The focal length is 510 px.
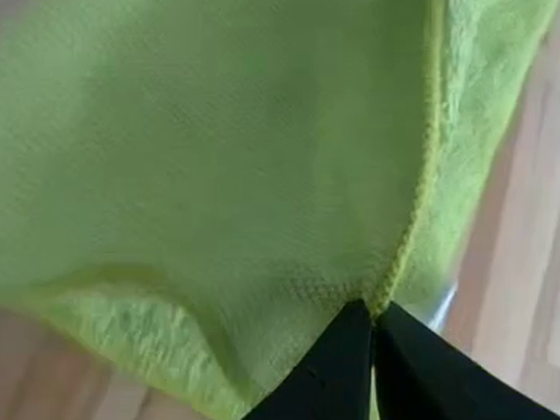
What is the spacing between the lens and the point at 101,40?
0.145 m

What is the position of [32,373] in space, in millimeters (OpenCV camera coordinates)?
(-60, 40, 128)

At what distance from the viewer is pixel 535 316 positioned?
0.657 feet

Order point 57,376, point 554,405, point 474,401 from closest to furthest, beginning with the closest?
1. point 474,401
2. point 57,376
3. point 554,405

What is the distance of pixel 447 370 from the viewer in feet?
0.231

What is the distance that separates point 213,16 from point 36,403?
0.381 ft

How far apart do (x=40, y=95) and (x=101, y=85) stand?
1.5 centimetres

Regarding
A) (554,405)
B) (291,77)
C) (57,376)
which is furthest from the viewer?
(554,405)

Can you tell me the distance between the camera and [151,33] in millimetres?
150

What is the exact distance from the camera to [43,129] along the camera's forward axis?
0.445 feet

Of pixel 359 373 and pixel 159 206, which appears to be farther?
pixel 159 206

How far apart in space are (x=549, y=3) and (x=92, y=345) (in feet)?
0.766

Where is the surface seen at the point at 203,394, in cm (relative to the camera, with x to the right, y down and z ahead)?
(-2.1, 5.1, 14.0)

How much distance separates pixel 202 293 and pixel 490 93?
14.2 cm

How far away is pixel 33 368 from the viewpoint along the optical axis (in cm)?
12.9

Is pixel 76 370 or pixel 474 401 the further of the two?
pixel 76 370

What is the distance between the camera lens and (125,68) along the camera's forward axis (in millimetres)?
146

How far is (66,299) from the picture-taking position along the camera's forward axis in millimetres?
132

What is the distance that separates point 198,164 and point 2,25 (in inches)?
2.32

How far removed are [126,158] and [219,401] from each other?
0.235ft

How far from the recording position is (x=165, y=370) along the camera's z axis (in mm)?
138

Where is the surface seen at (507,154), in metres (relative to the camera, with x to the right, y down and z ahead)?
(0.095, -0.023, 0.206)
